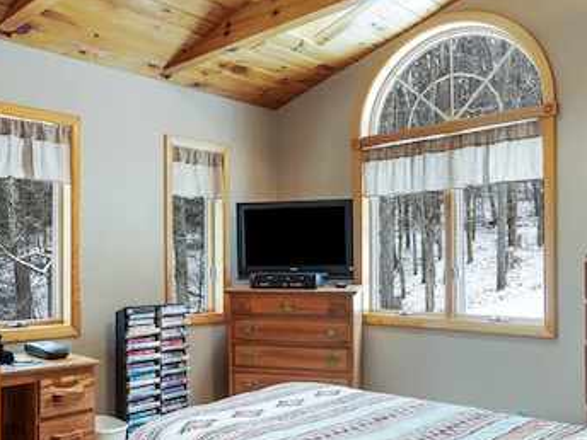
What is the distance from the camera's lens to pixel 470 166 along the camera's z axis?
13.5ft

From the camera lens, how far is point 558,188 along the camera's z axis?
3779 millimetres

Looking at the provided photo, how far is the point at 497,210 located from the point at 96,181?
2512 millimetres

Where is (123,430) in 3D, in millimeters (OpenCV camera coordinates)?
(-925, 1144, 3329)

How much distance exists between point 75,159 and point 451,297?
8.30ft

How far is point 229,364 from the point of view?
14.0 feet

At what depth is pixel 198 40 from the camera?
4007 millimetres

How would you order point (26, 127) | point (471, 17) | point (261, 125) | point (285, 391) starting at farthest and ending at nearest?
1. point (261, 125)
2. point (471, 17)
3. point (26, 127)
4. point (285, 391)

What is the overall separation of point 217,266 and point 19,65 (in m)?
1.98

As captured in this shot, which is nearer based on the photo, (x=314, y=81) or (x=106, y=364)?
(x=106, y=364)

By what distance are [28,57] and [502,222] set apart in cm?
302

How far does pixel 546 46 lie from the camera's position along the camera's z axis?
3.88m

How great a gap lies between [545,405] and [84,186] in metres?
2.99

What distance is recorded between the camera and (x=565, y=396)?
369cm

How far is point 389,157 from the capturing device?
4460mm

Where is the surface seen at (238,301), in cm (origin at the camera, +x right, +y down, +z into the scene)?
(-38, 55, 423)

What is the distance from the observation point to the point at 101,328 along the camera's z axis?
376cm

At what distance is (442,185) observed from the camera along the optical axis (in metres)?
4.21

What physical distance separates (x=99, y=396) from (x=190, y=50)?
2.25m

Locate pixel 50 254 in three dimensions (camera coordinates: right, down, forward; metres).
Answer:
(-1.45, 0.21, 3.63)

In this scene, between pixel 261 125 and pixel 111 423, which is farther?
pixel 261 125

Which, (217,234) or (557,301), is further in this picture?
(217,234)

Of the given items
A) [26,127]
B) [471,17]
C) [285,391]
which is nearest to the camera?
[285,391]
